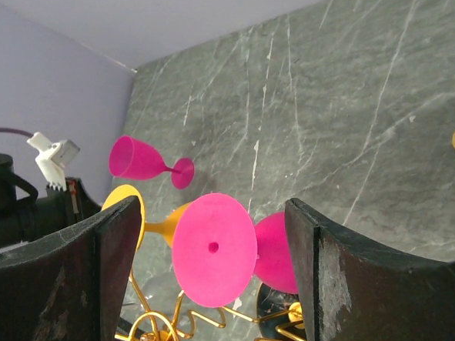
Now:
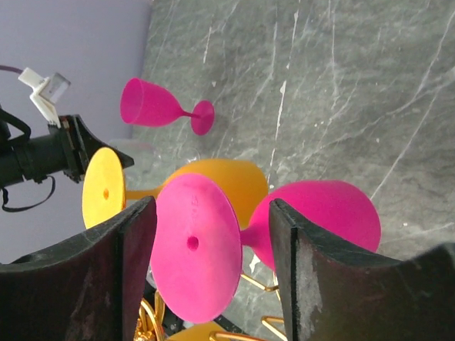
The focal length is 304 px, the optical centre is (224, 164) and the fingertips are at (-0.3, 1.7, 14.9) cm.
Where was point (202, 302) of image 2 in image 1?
[221, 289]
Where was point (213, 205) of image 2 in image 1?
[232, 217]
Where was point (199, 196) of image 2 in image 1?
[218, 211]
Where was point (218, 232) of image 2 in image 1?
[236, 237]
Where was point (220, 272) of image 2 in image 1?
[238, 267]
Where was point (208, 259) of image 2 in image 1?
[227, 257]
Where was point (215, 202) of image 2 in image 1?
[234, 213]
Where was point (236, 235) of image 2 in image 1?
[253, 238]
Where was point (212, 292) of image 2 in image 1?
[230, 282]
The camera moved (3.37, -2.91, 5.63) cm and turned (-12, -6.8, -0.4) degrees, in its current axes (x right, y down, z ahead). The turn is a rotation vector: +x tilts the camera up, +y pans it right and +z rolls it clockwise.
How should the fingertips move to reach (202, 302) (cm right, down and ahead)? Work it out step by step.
Match in image 1: (221, 289)
Lens distortion: small
With the camera's turn undone = (221, 289) rotated by (12, 6.8, 0.4) degrees = (256, 220)
Parallax in y = 220 - 302 = -82 px
Pixels from centre = 220 - 164 = 56 px
Depth = (focal length · move down - pixels from centre · move ahead) / parallax = (304 · (-2.91) - 56 · 5.63) / (-82) = (-884.64 - 315.28) / (-82) = -1199.92 / (-82) = 14.6 cm
Right of the camera = (x - centre x) · depth / focal length = (202 - 224) · 14.6 / 304 = -1.1 cm
Down from the camera = (y - centre y) · depth / focal length = (302 - 164) · 14.6 / 304 = 6.6 cm
Offset = (right, down, depth) - fingertips = (-1.1, 6.6, 14.6) - (-0.3, 1.7, 14.9) = (-0.8, 4.9, -0.3) cm
Would closing now pinch that exact spot? no
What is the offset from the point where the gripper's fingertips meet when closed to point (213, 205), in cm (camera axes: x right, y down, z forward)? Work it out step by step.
Match in image 1: (232, 217)
Lens distortion: small
With the camera's turn undone = (232, 217) rotated by (12, 6.8, 0.4) degrees = (268, 153)
Parallax in x = 268 - 213 = 55 px
Pixels from centre = 268 - 224 = 44 px
Depth = (focal length · move right - pixels from centre · move ahead) / parallax = (304 · 3.37 - 44 · 5.63) / 55 = (1024.48 - 247.72) / 55 = 776.76 / 55 = 14.1 cm
Right of the camera = (x - centre x) · depth / focal length = (213 - 224) · 14.1 / 304 = -0.5 cm
Down from the camera = (y - centre y) · depth / focal length = (205 - 164) · 14.1 / 304 = 1.9 cm
Offset = (right, down, depth) - fingertips = (-0.5, 1.9, 14.1) - (-0.3, 1.7, 14.9) = (-0.2, 0.2, -0.8) cm
Would closing now pinch that exact spot? yes
